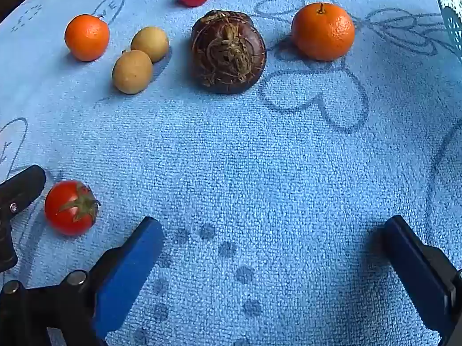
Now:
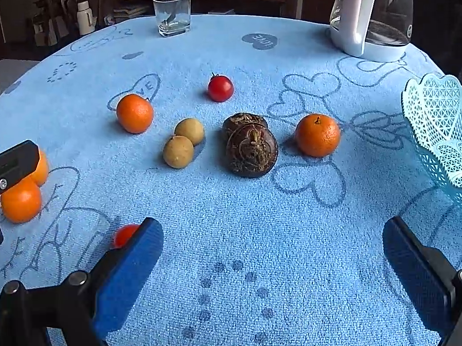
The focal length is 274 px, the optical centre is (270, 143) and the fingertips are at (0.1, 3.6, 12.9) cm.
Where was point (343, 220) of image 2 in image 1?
[367, 152]
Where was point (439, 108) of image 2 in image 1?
out of view
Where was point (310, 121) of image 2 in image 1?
[311, 11]
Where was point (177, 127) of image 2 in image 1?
[133, 41]
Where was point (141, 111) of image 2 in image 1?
[91, 30]
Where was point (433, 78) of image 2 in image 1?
out of view
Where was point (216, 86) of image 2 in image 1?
out of view
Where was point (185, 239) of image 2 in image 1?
[137, 193]
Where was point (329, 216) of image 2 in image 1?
[346, 146]
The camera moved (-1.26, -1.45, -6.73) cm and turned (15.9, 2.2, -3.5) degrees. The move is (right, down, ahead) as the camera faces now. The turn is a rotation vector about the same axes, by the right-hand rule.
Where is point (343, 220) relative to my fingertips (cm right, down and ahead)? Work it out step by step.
In image 1: (367, 152)
Lens distortion: too large to triangulate
Estimated depth ≈ 19.0 cm
Right of the camera ≈ 5.3 cm
Down from the camera ≈ 5.6 cm
Offset = (right, down, depth) − fingertips = (5.3, 5.6, 19.0) − (0.1, 3.6, 12.9) = (5.2, 2.0, 6.1) cm
Between the fingers? no
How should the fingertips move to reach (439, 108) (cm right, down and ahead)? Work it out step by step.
In image 1: out of view, so can't triangulate
Estimated depth ≈ 27.7 cm
Right of the camera ≈ 20.0 cm
Down from the camera ≈ -4.2 cm
Offset = (right, down, depth) − fingertips = (20.0, -4.2, 27.7) − (0.1, 3.6, 12.9) = (19.9, -7.8, 14.8) cm
Between the fingers? no
